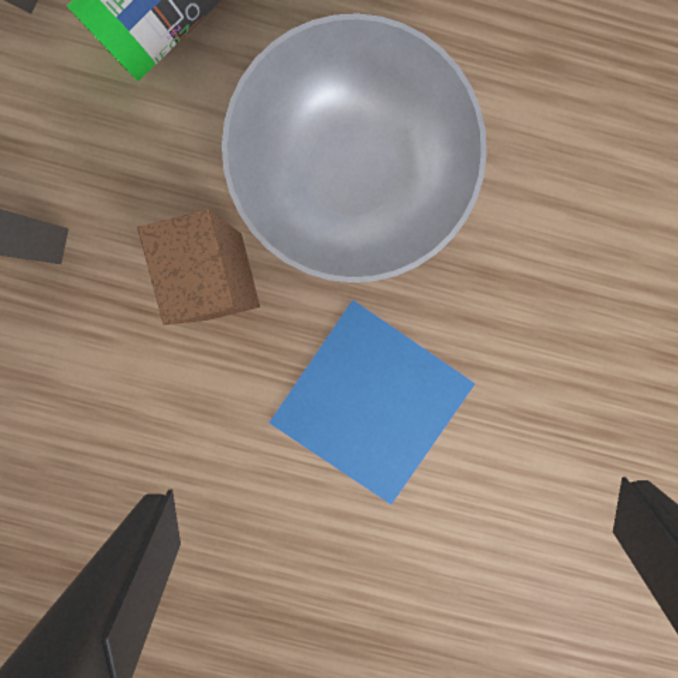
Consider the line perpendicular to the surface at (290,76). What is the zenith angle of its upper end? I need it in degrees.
58°
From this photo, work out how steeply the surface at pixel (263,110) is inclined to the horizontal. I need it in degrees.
58°
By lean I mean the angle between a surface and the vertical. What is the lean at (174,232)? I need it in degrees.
90°
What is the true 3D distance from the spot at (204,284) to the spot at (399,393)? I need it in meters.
0.15 m
